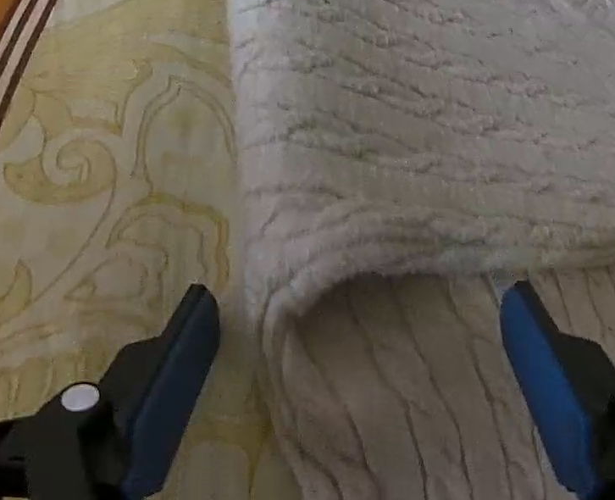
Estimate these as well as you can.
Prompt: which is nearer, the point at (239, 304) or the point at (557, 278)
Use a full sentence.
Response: Between the point at (557, 278) and the point at (239, 304), the nearer to the camera turns out to be the point at (239, 304).

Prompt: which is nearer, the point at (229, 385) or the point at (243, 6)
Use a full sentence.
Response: Between the point at (243, 6) and the point at (229, 385), the nearer to the camera turns out to be the point at (229, 385).

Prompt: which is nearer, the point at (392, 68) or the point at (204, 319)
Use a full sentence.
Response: Between the point at (204, 319) and the point at (392, 68), the nearer to the camera turns out to be the point at (204, 319).

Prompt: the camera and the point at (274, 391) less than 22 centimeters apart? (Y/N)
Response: Y

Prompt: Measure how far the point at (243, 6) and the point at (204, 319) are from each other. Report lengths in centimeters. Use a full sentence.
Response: The real-world distance between the point at (243, 6) and the point at (204, 319) is approximately 9.5 centimeters.

